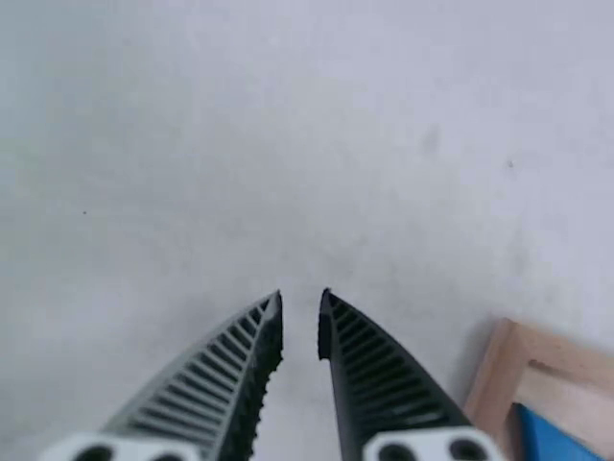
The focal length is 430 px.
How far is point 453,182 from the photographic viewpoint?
0.146 meters

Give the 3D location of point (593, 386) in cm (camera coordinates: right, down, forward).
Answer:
(9.6, 5.2, 14.6)

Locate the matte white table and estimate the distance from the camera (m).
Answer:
(287, 114), 0.144 m

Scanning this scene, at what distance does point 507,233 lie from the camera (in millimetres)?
147

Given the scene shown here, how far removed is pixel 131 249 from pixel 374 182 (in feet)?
0.274

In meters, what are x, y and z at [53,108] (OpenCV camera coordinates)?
(-0.083, -0.040, 0.142)

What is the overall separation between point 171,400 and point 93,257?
0.249ft

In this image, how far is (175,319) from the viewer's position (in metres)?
0.144

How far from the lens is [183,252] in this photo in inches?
5.67

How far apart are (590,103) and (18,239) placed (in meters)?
0.196

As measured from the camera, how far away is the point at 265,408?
146 millimetres

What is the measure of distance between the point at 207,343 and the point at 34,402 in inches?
3.35

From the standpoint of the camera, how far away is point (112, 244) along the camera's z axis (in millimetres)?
143

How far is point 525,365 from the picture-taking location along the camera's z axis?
0.459 feet

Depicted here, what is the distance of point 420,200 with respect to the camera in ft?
0.478
